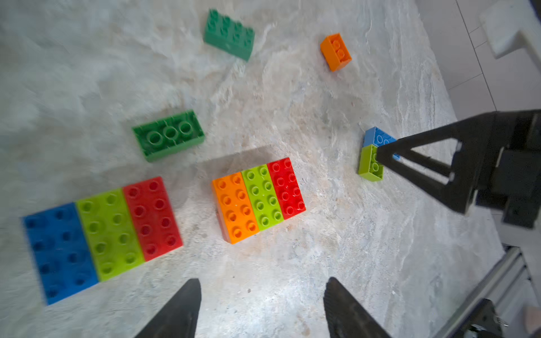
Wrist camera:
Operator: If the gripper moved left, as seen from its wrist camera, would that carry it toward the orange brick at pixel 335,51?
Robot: no
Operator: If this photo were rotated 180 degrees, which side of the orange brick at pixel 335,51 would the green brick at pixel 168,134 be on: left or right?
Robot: right
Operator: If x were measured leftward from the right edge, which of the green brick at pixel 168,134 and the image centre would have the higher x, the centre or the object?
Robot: the object
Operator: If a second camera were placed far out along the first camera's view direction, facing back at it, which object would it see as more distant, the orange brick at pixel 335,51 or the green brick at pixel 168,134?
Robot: the green brick
